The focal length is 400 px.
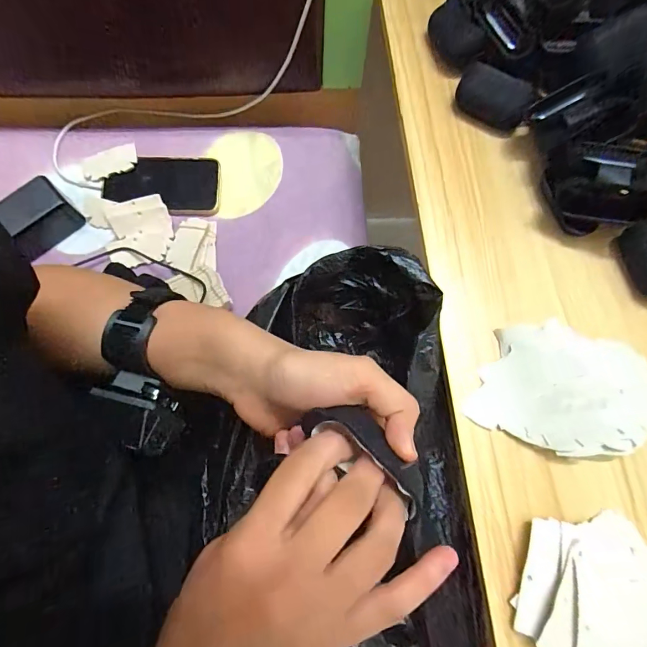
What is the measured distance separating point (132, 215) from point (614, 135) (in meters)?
0.49

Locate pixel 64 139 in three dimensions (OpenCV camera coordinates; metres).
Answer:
(-0.340, -0.241, 0.529)

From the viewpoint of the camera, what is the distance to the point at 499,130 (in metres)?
0.36

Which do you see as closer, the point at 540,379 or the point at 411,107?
the point at 540,379

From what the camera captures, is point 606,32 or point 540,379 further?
point 606,32

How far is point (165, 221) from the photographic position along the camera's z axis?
19.69 inches

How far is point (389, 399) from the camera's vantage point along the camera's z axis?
0.651 feet

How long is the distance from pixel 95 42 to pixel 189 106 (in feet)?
0.41

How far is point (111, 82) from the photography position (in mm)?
478

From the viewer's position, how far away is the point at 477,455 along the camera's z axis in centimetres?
29.6

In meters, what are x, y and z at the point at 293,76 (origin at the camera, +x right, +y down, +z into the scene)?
(-0.036, -0.299, 0.489)

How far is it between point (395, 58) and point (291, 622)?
1.401ft

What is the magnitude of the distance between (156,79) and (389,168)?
319 millimetres

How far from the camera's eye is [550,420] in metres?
0.28

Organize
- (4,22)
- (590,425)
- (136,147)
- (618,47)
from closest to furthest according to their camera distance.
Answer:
(590,425) → (618,47) → (4,22) → (136,147)

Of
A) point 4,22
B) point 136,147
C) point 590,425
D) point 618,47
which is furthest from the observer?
point 136,147

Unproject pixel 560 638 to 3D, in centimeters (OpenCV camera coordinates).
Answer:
(14.1, 18.8, 24.0)

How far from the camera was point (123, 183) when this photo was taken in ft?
1.67

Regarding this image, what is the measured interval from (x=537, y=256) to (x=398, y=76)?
0.673 feet

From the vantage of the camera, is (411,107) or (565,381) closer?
(565,381)

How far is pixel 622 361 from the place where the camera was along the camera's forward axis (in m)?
0.28

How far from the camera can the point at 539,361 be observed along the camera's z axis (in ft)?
0.96

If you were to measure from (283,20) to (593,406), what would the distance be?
17.30 inches
